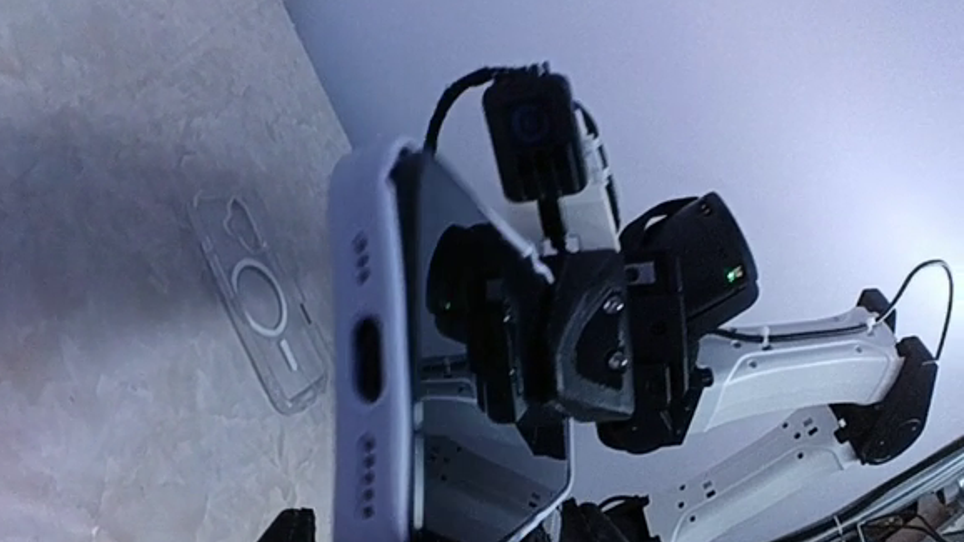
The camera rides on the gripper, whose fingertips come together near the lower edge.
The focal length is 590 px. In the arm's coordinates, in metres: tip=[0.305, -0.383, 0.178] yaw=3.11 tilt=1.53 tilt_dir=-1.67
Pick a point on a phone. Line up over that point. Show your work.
Phone: pixel (439, 486)
Going straight down, the gripper lands at: (439, 533)
Offset right in the image ≈ -0.017 m
Offset up in the image ≈ -0.004 m
Image right, in the arm's axes = (cos(yaw), sin(yaw)) = (cos(3.11), sin(3.11)) = (-1.000, 0.032)
Image up, in the arm's axes = (-sin(yaw), cos(yaw)) = (-0.032, -1.000)
Move = offset right × image right + offset up × image up = -0.017 × (-1.000, 0.032) + (-0.004) × (-0.032, -1.000) = (0.017, 0.003) m
Goal = tip + move = (0.305, -0.383) + (0.017, 0.003) = (0.322, -0.380) m
Length of the move = √(0.017² + 0.003²) = 0.017 m
Lined up before the move (within 0.02 m)? 0.017 < 0.02, so yes
